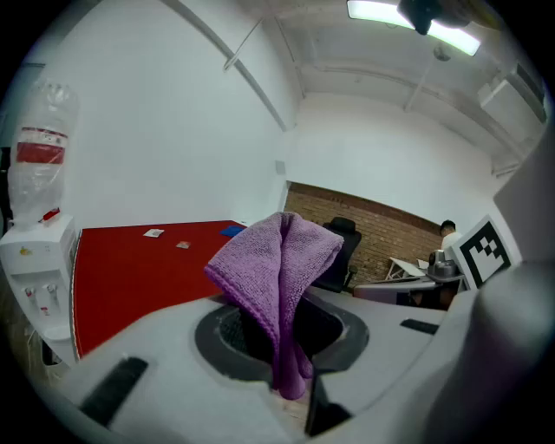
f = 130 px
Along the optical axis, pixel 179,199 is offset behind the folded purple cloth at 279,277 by 69 centimetres.
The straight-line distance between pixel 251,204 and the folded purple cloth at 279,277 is 155 centimetres.
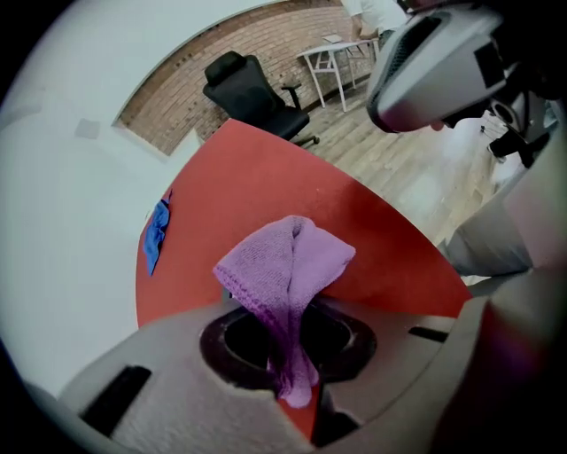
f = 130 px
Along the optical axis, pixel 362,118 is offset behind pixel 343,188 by 93 centimetres.
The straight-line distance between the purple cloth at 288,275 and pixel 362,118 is 174 centimetres.
